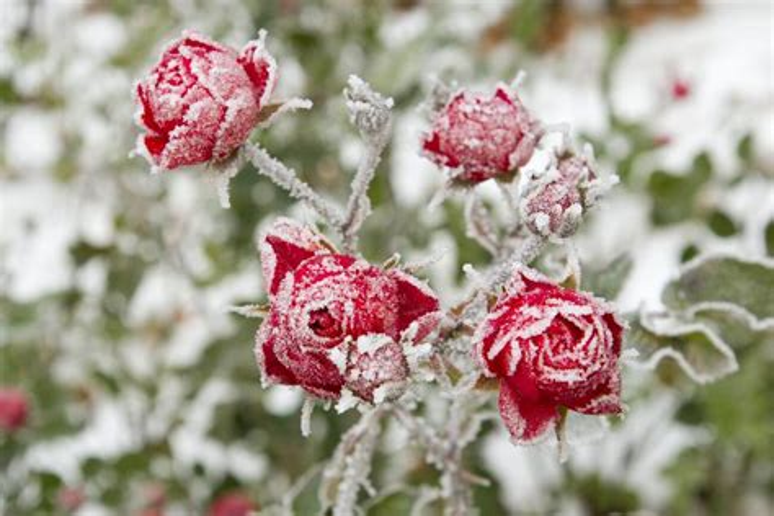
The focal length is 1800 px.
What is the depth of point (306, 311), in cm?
47.6
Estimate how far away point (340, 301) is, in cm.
47.8
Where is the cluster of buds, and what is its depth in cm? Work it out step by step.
Position in the image: (389, 304)
Endpoints: (141, 82), (618, 389)
Apparent span = sqrt((618 - 141)**2 + (389 - 82)**2) = 567 px
True span ~ 15.5 cm
Depth = focal length * true span / apparent span = 1800 * 15.5 / 567 = 49.2 cm
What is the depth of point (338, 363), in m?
0.473
